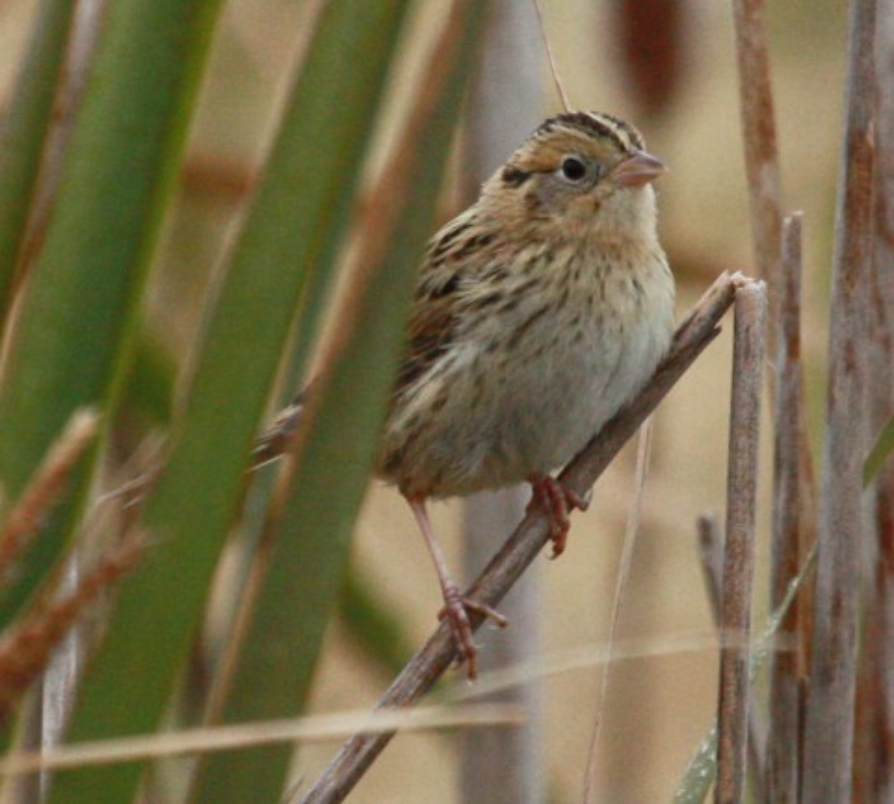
What's the camera depth reading for the bird at (525, 335) (inches)?

16.9 inches

width check, the bird at (525, 335) vs 3.8 inches: is it wider

No

